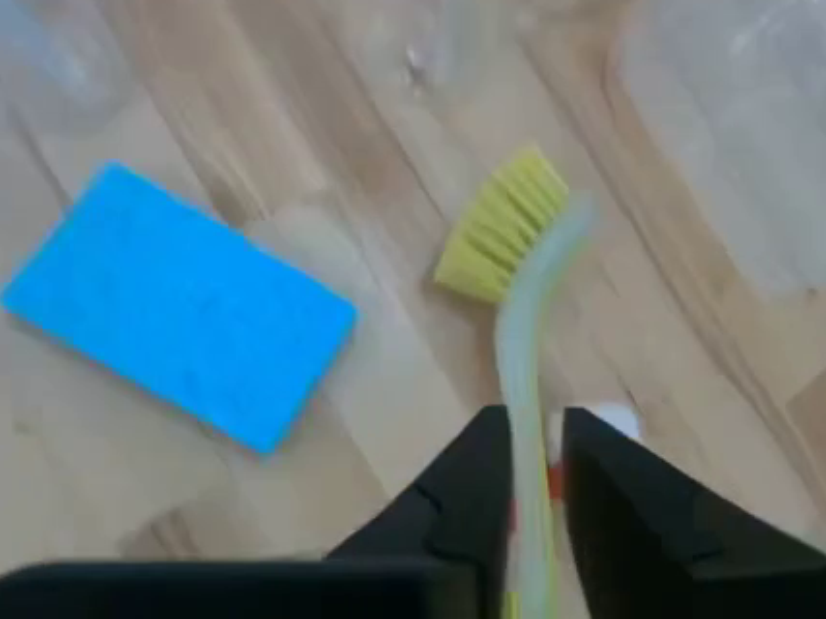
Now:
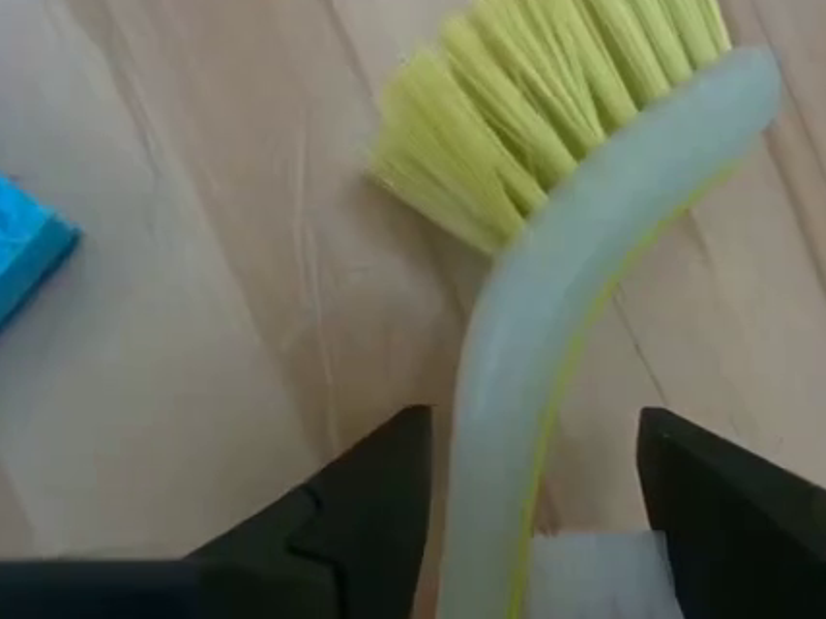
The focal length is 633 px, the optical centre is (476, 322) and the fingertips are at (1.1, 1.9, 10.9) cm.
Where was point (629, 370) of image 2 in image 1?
[586, 346]
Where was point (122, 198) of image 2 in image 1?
[367, 299]
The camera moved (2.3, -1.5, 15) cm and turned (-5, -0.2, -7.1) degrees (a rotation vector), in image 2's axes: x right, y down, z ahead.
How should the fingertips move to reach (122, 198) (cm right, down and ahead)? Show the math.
Same point in image 1: (367, 299)
Lens distortion: small
With the camera's turn undone = (367, 299) rotated by (5, 0.2, 7.1) degrees = (376, 230)
Disparity in x = 376 - 122 = 254 px
Pixels from centre = 376 - 476 = -100 px
Depth = (focal length * move right - pixels from centre * move ahead) / disparity = (633 * 2.3 - (-100) * 15) / 254 = (1455.9 - (-1500)) / 254 = 2955.9 / 254 = 11.6 cm
Right of the camera = (x - centre x) * depth / focal length = (122 - 476) * 11.6 / 633 = -6.5 cm
Down from the camera = (y - centre y) * depth / focal length = (198 - 322) * 11.6 / 633 = -2.3 cm
From the fingertips = (right, down, depth) - fingertips = (-6.5, -2.3, 11.6) - (1.1, 1.9, 10.9) = (-7.6, -4.2, 0.7) cm
Would closing now pinch that exact spot? no
